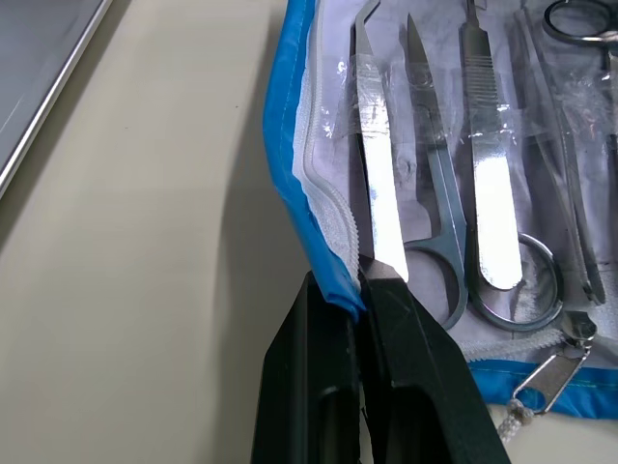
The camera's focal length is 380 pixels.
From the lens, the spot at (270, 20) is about seventeen centimetres away.
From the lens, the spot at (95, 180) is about fourteen centimetres away.
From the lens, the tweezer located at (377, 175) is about eleven centimetres away.
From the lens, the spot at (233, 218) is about twelve centimetres away.
